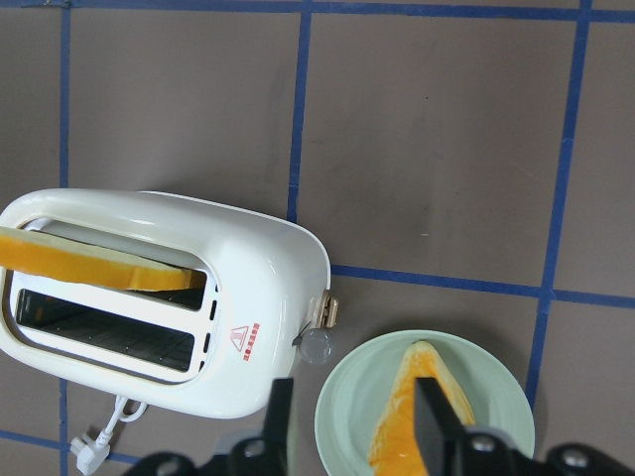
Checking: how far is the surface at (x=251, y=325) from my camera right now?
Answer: Around 0.288 m
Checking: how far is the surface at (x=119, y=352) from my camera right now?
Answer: Around 0.313 m
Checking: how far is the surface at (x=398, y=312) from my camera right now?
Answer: Around 0.441 m
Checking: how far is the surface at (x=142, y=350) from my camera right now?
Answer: Around 0.323 m
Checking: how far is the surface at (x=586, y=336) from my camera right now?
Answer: Around 0.416 m
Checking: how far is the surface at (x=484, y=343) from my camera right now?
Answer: Around 0.432 m
